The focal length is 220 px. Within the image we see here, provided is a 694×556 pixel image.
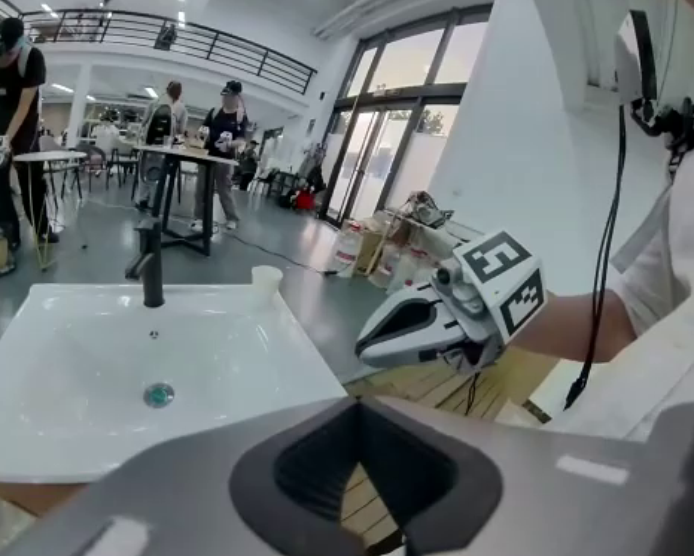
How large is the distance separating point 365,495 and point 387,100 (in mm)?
4850

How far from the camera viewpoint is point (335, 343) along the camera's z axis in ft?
4.132

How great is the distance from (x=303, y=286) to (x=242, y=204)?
273.0 centimetres

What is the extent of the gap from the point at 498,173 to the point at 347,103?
3831mm

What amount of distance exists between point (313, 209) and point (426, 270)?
344.6 centimetres

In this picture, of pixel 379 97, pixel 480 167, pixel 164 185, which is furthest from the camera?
pixel 379 97

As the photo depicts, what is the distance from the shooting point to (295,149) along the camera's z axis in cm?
510.4

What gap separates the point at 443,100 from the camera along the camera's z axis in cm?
260.9

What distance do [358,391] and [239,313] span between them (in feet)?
2.797

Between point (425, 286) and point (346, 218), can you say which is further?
point (346, 218)

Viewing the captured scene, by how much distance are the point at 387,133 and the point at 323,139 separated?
201.1cm

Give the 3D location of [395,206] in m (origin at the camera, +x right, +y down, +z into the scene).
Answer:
(0.727, -1.099, 3.312)

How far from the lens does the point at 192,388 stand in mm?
294

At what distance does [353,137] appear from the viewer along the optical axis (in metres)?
4.111

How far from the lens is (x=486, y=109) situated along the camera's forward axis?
189.3cm

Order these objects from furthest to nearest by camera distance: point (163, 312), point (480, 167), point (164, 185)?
point (480, 167), point (164, 185), point (163, 312)

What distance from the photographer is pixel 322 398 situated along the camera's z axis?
1.163ft

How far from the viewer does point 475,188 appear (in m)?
2.053

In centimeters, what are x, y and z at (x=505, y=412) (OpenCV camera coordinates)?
(125.7, 107.0, 137.6)

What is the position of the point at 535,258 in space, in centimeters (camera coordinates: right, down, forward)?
(15.3, -1.8, 14.9)

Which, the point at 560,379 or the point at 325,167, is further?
the point at 325,167

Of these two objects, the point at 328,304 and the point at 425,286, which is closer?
the point at 425,286

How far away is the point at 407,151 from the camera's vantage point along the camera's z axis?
3.147 metres
